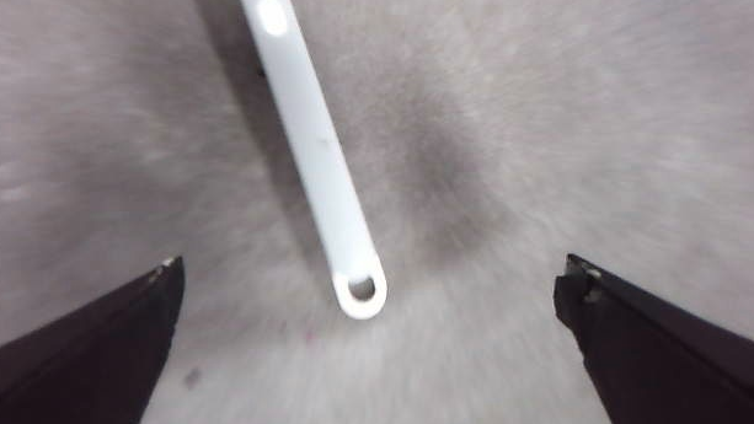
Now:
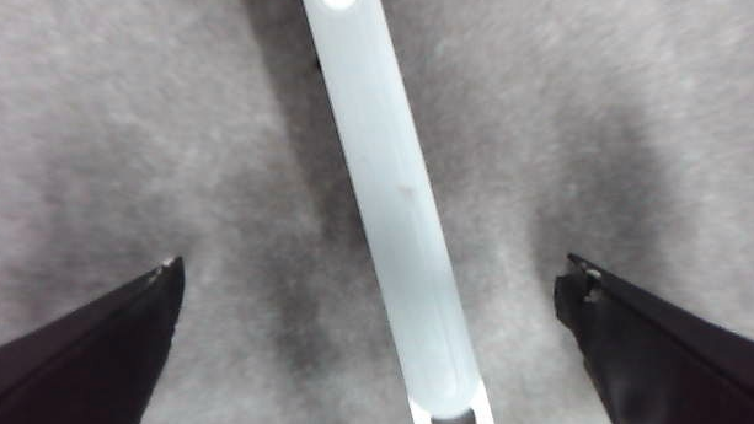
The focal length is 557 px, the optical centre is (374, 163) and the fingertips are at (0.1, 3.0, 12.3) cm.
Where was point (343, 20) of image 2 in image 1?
[278, 41]
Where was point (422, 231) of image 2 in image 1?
[334, 167]
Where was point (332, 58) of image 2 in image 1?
[272, 65]
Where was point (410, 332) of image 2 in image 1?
[330, 227]
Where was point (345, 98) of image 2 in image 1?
[281, 88]
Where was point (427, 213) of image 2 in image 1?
[337, 156]
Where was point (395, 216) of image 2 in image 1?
[316, 158]
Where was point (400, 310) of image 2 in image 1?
[322, 214]
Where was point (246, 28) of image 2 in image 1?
[212, 50]
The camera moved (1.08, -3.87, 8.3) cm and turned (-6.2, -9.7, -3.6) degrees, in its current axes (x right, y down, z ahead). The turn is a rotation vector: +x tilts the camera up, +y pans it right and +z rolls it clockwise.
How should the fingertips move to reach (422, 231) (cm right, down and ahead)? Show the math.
Same point in image 1: (334, 167)
Lens distortion: small
Corrected for the turn = (334, 167) rotated by (6.2, 9.7, 3.6) degrees = (430, 107)
Disparity in y = 107 − 231 = -124 px
Pixels from centre = 107 − 163 = -56 px
Depth = (focal length × move down − pixels from centre × move ahead) / disparity = (557 × (-3.87) − (-56) × 8.3) / (-124) = (-2155.59 − (-464.8)) / (-124) = -1690.79 / (-124) = 13.6 cm
Right of the camera = (x − centre x) × depth / focal length = (422 − 374) × 13.6 / 557 = 1.2 cm
Down from the camera = (y − centre y) × depth / focal length = (231 − 163) × 13.6 / 557 = 1.7 cm
From the fingertips = (right, down, depth) − fingertips = (1.2, 1.7, 13.6) − (0.1, 3.0, 12.3) = (1.1, -1.3, 1.3) cm
Is that point where the fingertips would close? no
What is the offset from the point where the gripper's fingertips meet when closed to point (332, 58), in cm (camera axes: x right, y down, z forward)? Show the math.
Same point in image 1: (272, 65)
Lens distortion: small
Corrected for the turn = (272, 65) rotated by (6.2, 9.7, 3.6) degrees = (374, 0)
Disparity in y = 0 − 58 = -58 px
Pixels from centre = 0 − 163 = -163 px
Depth = (focal length × move down − pixels from centre × move ahead) / disparity = (557 × (-3.87) − (-163) × 8.3) / (-58) = (-2155.59 − (-1352.9)) / (-58) = -802.69 / (-58) = 13.8 cm
Right of the camera = (x − centre x) × depth / focal length = (332 − 374) × 13.8 / 557 = -1.0 cm
Down from the camera = (y − centre y) × depth / focal length = (58 − 163) × 13.8 / 557 = -2.6 cm
From the fingertips = (right, down, depth) − fingertips = (-1.0, -2.6, 13.8) − (0.1, 3.0, 12.3) = (-1.1, -5.6, 1.5) cm
Is that point where the fingertips would close? no
